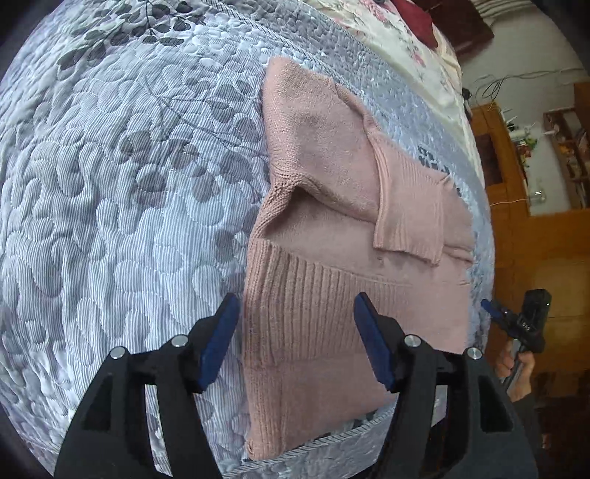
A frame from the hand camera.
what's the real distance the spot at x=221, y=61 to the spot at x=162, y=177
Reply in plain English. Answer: 5.4 inches
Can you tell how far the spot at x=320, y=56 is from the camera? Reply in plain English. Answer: 10.1 inches.
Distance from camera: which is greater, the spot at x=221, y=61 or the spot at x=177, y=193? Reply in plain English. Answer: The spot at x=221, y=61 is further.
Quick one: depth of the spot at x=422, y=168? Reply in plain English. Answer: Maybe 12.2 inches.
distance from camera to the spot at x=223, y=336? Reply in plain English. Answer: Approximately 3.6 inches.
